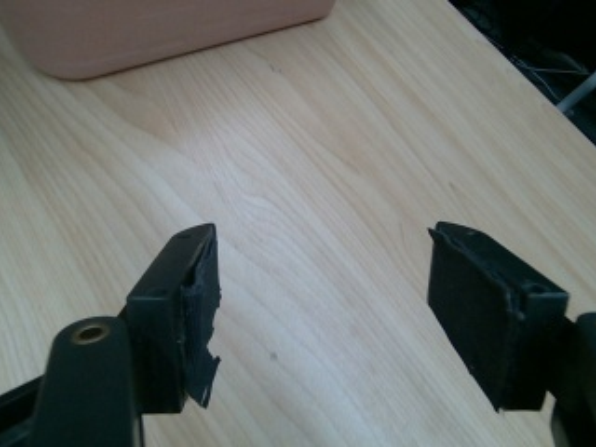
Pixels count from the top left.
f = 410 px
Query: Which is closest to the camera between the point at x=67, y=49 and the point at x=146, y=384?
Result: the point at x=146, y=384
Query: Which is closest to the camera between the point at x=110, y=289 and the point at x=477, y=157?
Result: the point at x=110, y=289
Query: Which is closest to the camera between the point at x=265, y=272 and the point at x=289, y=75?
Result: the point at x=265, y=272
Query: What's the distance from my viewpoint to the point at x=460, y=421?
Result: 8.6 inches
